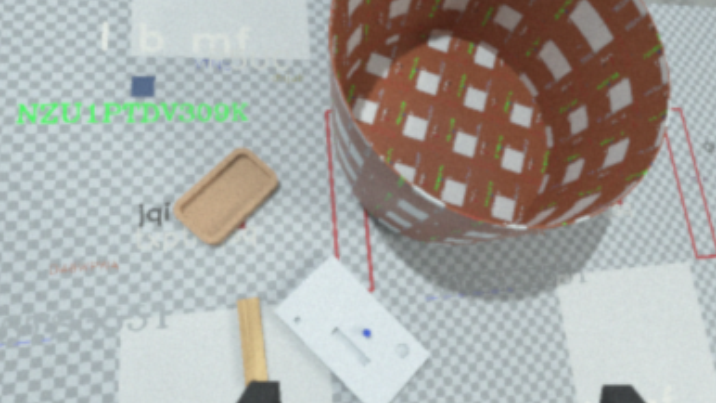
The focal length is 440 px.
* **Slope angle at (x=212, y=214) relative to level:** 0 deg
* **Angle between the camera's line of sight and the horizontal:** 75 deg
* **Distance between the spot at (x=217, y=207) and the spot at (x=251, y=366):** 14 cm
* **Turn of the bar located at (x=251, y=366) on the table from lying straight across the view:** 81 deg
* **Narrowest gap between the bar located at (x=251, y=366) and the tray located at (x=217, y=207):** 5 cm
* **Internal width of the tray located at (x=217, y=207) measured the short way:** 4 cm
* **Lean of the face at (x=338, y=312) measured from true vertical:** 90 deg
